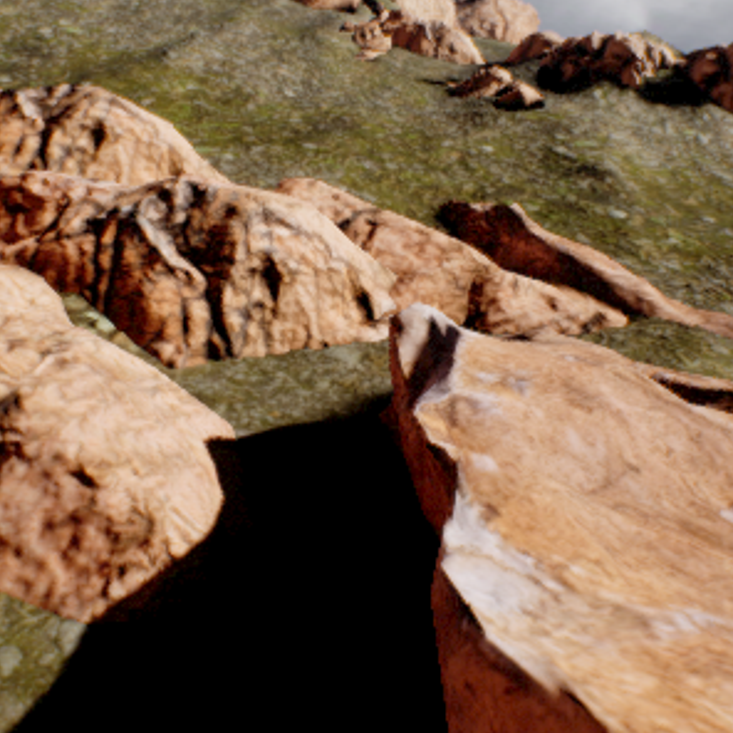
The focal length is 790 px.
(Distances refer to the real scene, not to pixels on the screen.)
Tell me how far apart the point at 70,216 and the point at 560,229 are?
30020 millimetres

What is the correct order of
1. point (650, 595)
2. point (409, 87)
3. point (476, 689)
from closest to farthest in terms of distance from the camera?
point (476, 689) → point (650, 595) → point (409, 87)

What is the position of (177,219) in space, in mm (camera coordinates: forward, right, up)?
(34891, -8462, 6735)

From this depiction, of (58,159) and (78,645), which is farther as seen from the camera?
(58,159)

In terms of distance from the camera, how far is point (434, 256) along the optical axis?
3978 centimetres

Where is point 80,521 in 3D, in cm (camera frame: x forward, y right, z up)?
(2174, -765, -401)

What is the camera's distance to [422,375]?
77.1ft

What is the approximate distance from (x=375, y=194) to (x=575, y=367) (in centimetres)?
3348

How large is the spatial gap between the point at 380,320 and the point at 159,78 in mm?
42563

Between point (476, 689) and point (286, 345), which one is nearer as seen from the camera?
point (476, 689)

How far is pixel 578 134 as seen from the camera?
2597 inches

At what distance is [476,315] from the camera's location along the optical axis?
125 ft

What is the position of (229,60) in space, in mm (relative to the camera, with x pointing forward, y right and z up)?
(74769, -13439, 30187)

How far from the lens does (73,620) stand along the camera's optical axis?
67.6 feet

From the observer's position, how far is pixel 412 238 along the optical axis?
4116 cm

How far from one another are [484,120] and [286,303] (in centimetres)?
4164

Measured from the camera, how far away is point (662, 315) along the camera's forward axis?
38.9m

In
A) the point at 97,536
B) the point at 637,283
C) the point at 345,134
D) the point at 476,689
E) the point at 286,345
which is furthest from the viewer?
the point at 345,134

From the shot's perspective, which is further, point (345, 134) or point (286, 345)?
point (345, 134)

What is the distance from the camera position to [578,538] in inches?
573

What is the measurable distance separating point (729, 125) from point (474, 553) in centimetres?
6895

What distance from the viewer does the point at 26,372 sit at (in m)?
25.1

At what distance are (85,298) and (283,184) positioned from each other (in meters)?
15.9
